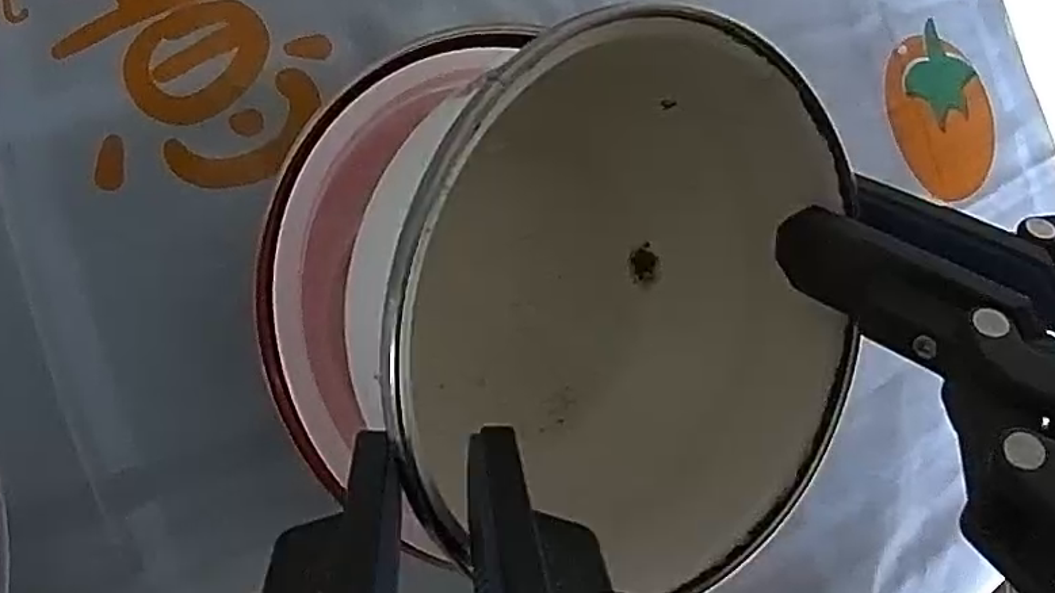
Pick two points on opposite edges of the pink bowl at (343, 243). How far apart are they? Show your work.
True span ≈ 8.9 cm
Edge pixels: (279, 412), (433, 36)
Span in the image = √((433 - 279)² + (412 - 36)²) = 406 px
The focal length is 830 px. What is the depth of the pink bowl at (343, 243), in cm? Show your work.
Depth = focal length · true span / span in the image = 830 · 8.9 / 406 = 18.2 cm
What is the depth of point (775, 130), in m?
0.149
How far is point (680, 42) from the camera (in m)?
0.141
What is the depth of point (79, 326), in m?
0.209
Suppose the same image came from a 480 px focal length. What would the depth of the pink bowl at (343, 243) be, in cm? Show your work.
Depth = focal length · true span / span in the image = 480 · 8.9 / 406 = 10.5 cm
